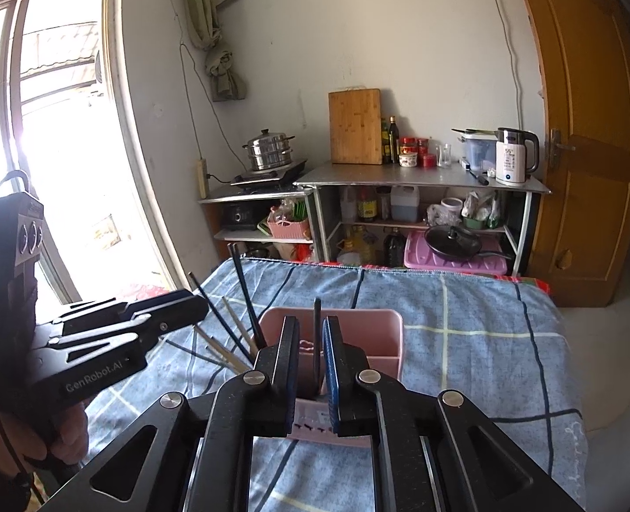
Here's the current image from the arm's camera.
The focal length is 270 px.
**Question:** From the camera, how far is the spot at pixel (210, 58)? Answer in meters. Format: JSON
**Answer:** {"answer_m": 1.309}

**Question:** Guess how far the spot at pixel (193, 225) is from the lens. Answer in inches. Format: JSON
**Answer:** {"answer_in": 58.9}

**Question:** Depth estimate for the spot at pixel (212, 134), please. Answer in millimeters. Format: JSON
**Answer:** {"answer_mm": 1500}

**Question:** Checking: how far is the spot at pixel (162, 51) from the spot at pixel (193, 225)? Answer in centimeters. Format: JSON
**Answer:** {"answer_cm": 110.1}

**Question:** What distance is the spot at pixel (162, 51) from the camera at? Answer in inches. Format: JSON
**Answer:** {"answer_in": 39.6}

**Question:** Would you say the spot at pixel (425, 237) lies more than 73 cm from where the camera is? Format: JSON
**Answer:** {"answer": true}

